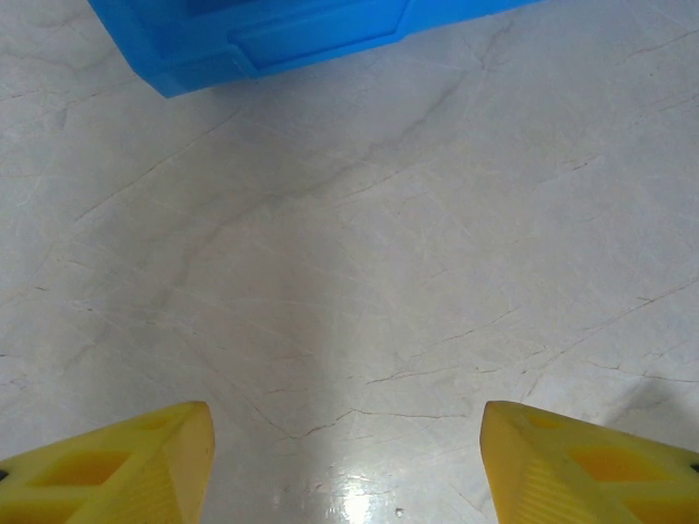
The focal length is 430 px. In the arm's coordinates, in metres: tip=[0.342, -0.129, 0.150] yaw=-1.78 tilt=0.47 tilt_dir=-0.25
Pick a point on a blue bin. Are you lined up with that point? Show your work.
Blue bin: pixel (186, 46)
Spot straight below the gripper: (340, 333)
Error right in the picture ~ -0.058 m
Error up in the picture ~ 0.121 m
Picture right, in the arm's axes = (cos(yaw), sin(yaw)) = (cos(-1.78), sin(-1.78)) = (-0.208, -0.978)
Picture up, in the arm's axes = (-sin(yaw), cos(yaw)) = (0.978, -0.208)
Move = error right * picture right + error up * picture up = -0.058 * (-0.208, -0.978) + 0.121 * (0.978, -0.208) = (0.130, 0.032) m
New position = tip + move = (0.342, -0.129) + (0.130, 0.032) = (0.472, -0.097) m
Distance to move = sqrt(0.130**2 + 0.032**2) = 0.134 m
Lined up (within 0.02 m)? 0.134 >= 0.02, so no
